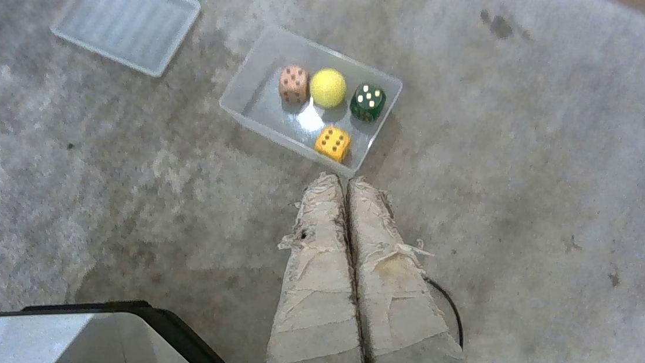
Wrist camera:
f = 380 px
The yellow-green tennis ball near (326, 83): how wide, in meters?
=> approx. 0.063 meters
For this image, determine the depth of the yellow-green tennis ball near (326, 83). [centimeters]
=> approx. 64.6 centimeters
